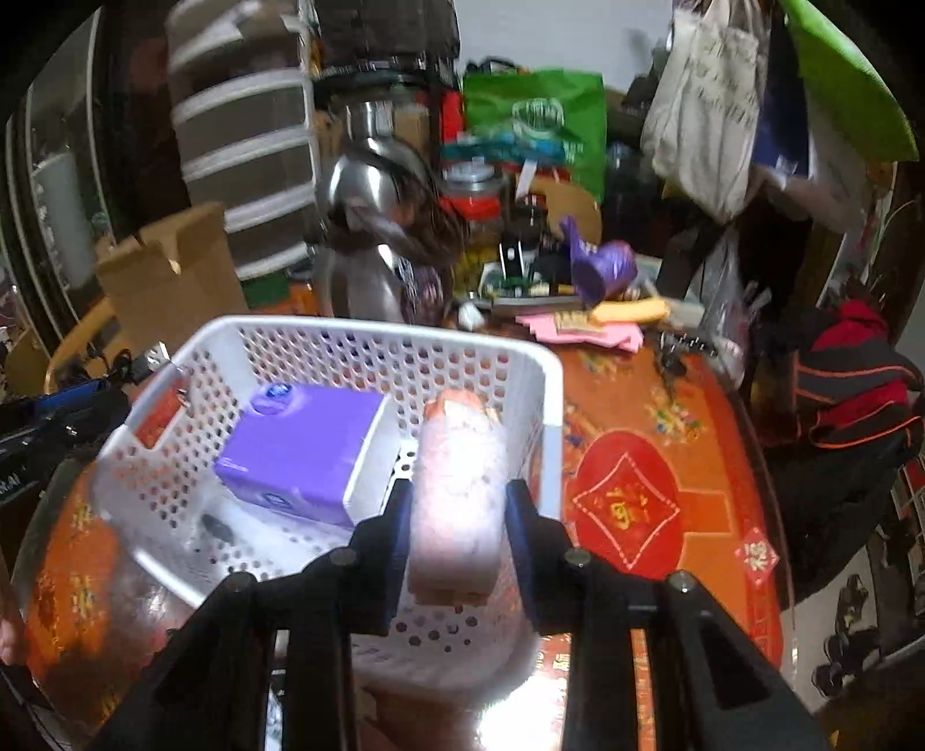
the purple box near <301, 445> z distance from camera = 223 millimeters
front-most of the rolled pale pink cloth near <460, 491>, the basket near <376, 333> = the rolled pale pink cloth
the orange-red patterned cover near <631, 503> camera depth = 276 millimeters
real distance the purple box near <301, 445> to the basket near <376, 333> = 96 millimeters
